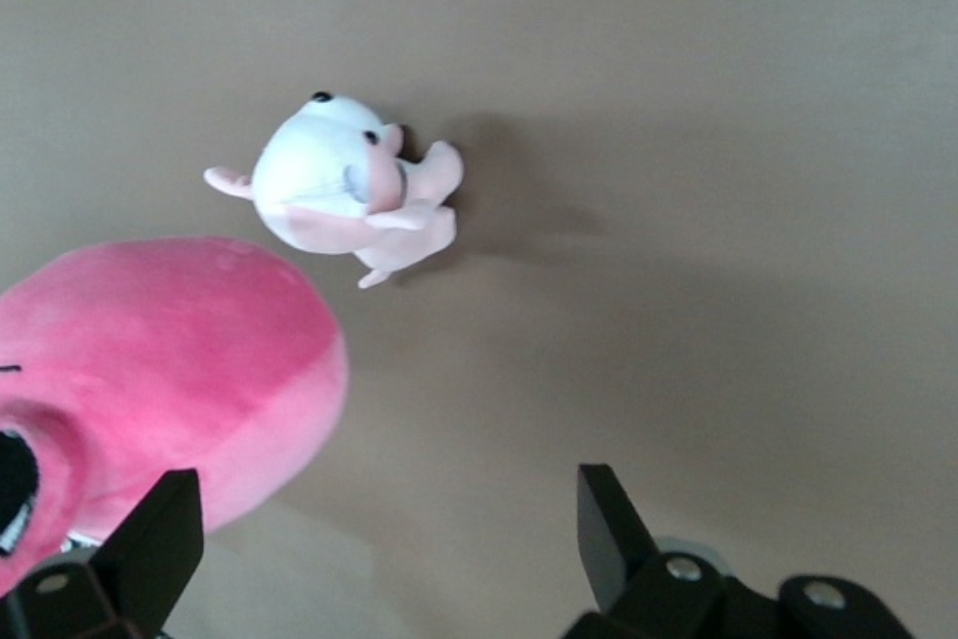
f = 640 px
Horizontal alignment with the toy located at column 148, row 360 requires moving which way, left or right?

left

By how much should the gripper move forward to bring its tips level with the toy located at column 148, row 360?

roughly 8.1 cm

